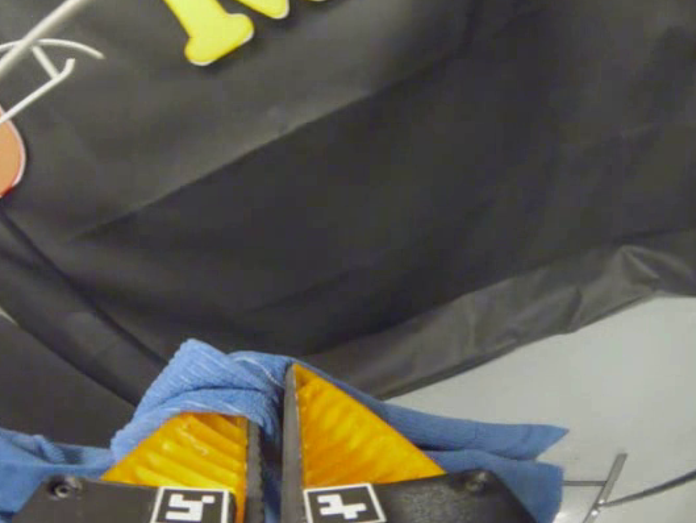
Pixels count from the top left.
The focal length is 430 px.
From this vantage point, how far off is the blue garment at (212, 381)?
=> Approx. 12.9 cm.
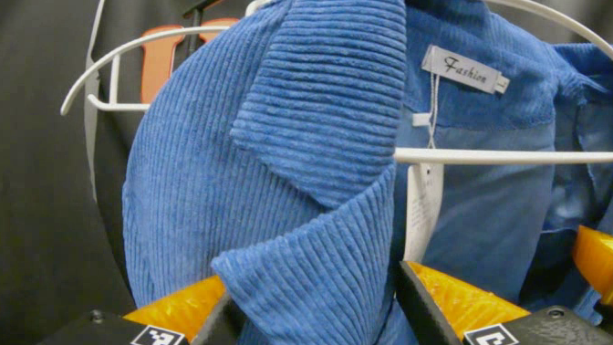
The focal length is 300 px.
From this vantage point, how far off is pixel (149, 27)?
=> Approx. 59.8 cm.
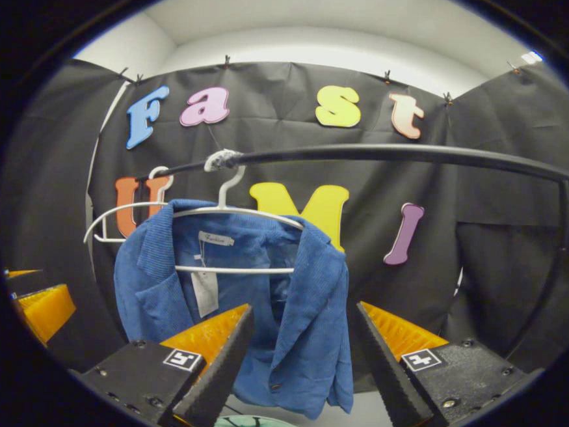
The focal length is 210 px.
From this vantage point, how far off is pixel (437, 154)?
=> Approx. 13.0 cm.
